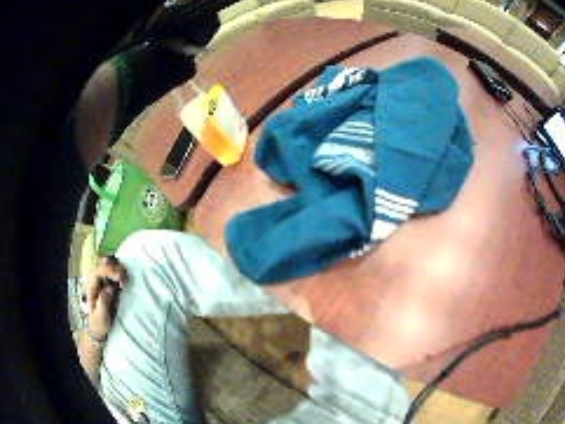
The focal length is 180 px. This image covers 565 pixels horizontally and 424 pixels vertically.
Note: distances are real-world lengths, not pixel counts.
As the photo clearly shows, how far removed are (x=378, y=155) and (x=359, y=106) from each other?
7.6 cm

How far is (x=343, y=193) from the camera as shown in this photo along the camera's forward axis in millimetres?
161

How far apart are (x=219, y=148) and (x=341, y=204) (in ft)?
0.620

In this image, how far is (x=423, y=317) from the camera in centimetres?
13.2

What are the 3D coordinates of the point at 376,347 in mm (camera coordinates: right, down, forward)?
(99, 151, 141)

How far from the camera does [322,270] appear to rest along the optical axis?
0.575ft

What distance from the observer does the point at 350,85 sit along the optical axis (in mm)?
196

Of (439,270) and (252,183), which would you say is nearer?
(439,270)

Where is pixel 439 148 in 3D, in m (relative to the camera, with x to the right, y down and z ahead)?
(0.154, -0.075, 0.134)

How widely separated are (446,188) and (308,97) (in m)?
0.204

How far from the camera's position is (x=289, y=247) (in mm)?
166

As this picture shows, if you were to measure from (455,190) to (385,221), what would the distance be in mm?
104

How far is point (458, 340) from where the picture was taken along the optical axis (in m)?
0.102

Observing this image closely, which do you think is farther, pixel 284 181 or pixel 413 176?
pixel 284 181

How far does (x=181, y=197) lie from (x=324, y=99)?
27.5 centimetres

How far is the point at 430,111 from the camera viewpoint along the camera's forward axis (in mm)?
139

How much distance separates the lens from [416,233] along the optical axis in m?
0.163

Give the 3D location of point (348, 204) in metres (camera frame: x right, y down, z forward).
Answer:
(0.059, -0.008, 0.155)

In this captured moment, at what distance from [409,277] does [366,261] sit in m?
0.053

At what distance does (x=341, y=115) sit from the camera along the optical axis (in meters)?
0.180

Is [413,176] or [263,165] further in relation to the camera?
[263,165]
